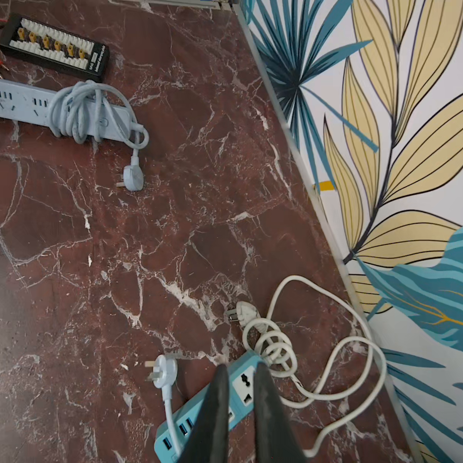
Operator: Does the TCP fall short of the turquoise plastic power strip after 30 cm along its heading?
1. Yes
2. No
Robot: 2
